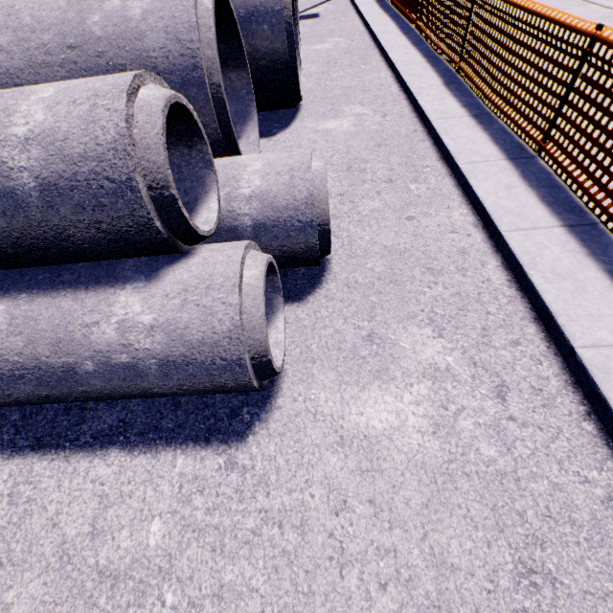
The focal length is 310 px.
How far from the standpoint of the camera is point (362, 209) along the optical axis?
11.7ft

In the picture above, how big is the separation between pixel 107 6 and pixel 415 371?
412 centimetres

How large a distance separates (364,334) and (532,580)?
1.65m

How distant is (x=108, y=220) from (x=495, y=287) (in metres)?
2.92

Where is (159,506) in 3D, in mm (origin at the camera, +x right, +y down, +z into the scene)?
(-925, 1257, 1929)

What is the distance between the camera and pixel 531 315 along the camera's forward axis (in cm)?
248

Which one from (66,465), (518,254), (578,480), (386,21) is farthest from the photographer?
(386,21)

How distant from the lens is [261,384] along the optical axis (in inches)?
81.0

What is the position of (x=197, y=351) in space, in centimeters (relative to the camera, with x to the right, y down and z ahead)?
(-62, 26, 174)

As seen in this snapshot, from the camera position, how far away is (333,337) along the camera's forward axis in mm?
2545

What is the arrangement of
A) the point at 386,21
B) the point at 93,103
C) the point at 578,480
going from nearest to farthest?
the point at 93,103 < the point at 578,480 < the point at 386,21

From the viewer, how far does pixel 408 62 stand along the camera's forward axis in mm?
6012

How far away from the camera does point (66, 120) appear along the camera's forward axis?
4.88 feet

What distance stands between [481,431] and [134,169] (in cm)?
253

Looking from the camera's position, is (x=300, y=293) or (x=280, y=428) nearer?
(x=280, y=428)

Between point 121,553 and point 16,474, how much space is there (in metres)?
1.03

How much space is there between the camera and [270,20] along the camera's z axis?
4.28 meters

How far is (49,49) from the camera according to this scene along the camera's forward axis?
109 inches

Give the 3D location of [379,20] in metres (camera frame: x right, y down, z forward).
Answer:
(1.98, -7.73, 8.29)

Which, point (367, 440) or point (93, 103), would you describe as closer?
point (93, 103)

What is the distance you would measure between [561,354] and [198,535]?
8.96 ft

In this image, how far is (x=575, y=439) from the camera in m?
1.91
